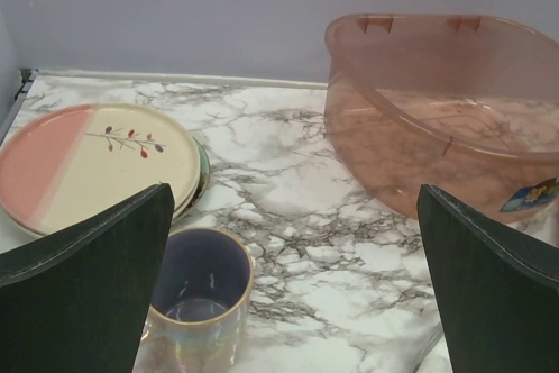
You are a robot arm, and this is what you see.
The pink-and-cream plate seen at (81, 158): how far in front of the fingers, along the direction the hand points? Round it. Looks like 9 inches.
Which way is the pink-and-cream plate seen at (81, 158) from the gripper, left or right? Confirmed: left.
